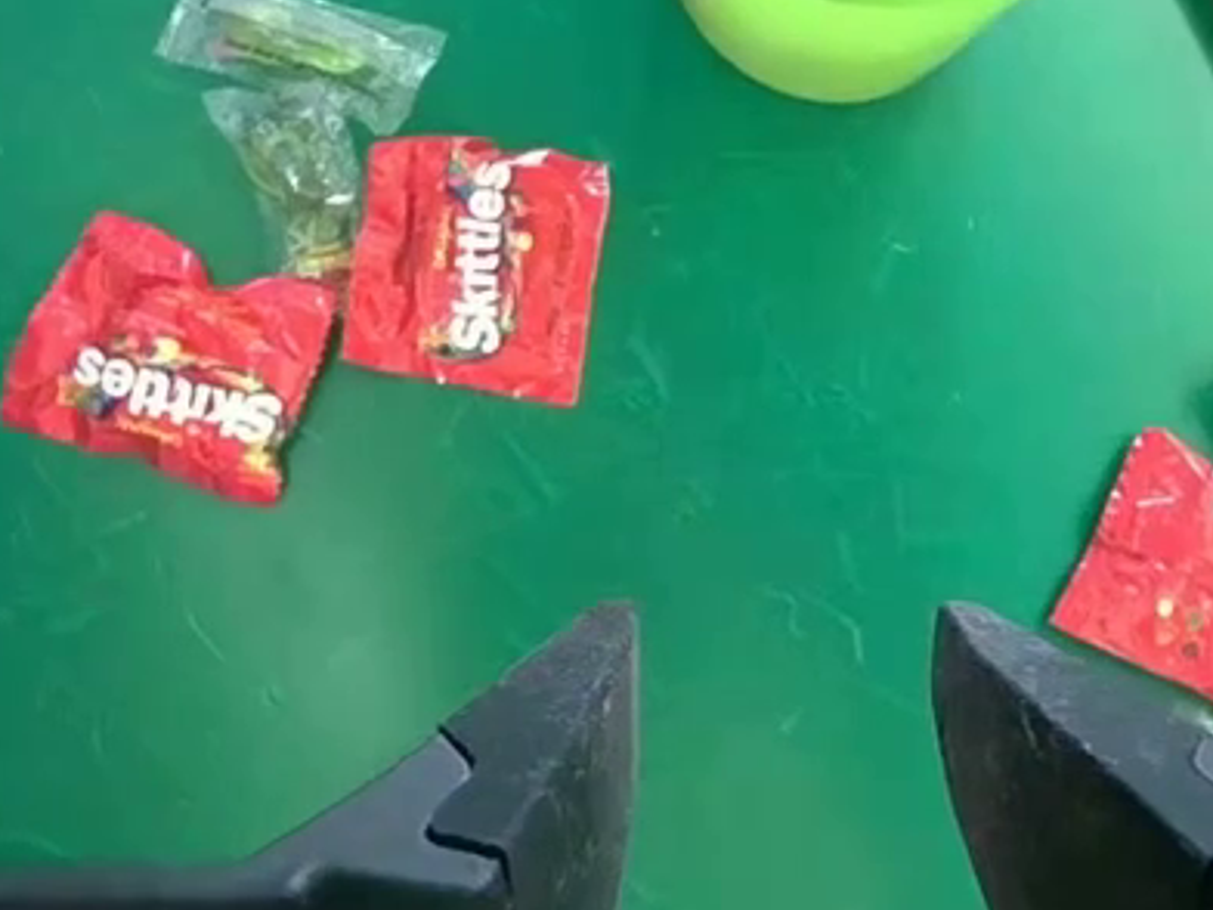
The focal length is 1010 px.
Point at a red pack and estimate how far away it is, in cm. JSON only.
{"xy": [159, 369], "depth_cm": 28.6}
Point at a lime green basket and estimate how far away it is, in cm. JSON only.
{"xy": [833, 13], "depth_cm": 27.3}
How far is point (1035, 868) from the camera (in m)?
0.082
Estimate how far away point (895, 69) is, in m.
0.317
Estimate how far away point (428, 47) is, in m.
0.314
